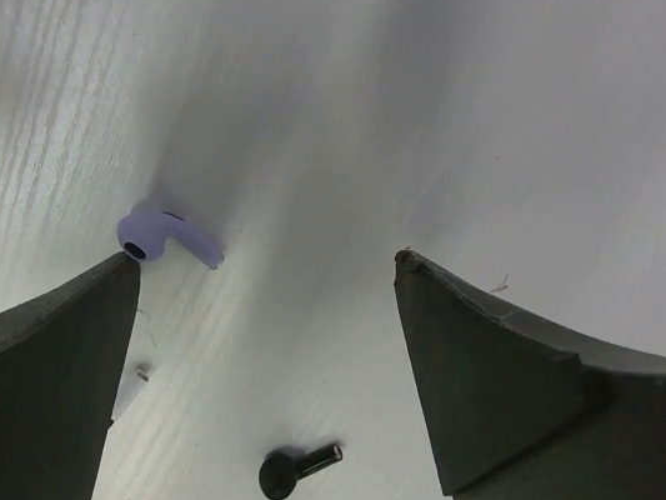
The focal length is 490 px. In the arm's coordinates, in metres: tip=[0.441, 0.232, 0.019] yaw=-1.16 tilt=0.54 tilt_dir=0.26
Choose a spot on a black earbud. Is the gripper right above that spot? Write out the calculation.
Black earbud: at (298, 470)
Spot straight below the gripper: (265, 253)
Error right in the image ≈ 0.012 m
Error up in the image ≈ -0.091 m
Image right, in the arm's axes = (cos(yaw), sin(yaw)) = (cos(-1.16), sin(-1.16)) = (0.399, -0.917)
Image up, in the arm's axes = (-sin(yaw), cos(yaw)) = (0.917, 0.399)
Move = error right · image right + error up · image up = 0.012 · (0.399, -0.917) + (-0.091) · (0.917, 0.399) = (-0.079, -0.047) m
Target = tip + move = (0.441, 0.232) + (-0.079, -0.047) = (0.362, 0.185) m
Length of the move = √((-0.079)² + (-0.047)²) = 0.092 m
Lined up (within 0.02 m)? 0.092 ≥ 0.02, so no
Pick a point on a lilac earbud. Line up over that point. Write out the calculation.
Lilac earbud: at (149, 230)
Spot straight below the gripper: (265, 253)
Error right in the image ≈ -0.035 m
Error up in the image ≈ 0.010 m
Image right, in the arm's axes = (cos(yaw), sin(yaw)) = (cos(-1.16), sin(-1.16)) = (0.399, -0.917)
Image up, in the arm's axes = (-sin(yaw), cos(yaw)) = (0.917, 0.399)
Move = error right · image right + error up · image up = -0.035 · (0.399, -0.917) + 0.010 · (0.917, 0.399) = (-0.005, 0.036) m
Target = tip + move = (0.441, 0.232) + (-0.005, 0.036) = (0.436, 0.268) m
Length of the move = √((-0.005)² + 0.036²) = 0.036 m
Already lined up (within 0.02 m)? 0.036 ≥ 0.02, so no
